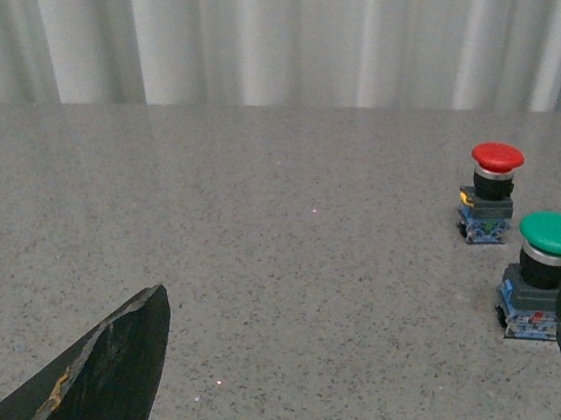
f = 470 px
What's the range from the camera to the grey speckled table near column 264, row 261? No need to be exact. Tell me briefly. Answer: Close to 0.36 meters.
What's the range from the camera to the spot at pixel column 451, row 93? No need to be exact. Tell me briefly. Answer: Close to 0.65 meters.
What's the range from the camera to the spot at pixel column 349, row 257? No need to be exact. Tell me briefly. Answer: Close to 0.36 meters.
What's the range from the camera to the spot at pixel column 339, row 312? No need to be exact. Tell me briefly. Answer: Close to 0.31 meters.
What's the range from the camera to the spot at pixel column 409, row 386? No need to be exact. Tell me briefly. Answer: Close to 0.26 meters.
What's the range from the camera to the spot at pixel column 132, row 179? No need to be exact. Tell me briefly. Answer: Close to 0.49 meters.
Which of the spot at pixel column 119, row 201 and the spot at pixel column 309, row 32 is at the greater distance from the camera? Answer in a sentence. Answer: The spot at pixel column 309, row 32, it's more distant.
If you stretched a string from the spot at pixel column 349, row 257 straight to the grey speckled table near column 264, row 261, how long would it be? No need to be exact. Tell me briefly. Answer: 0.07 meters or so.
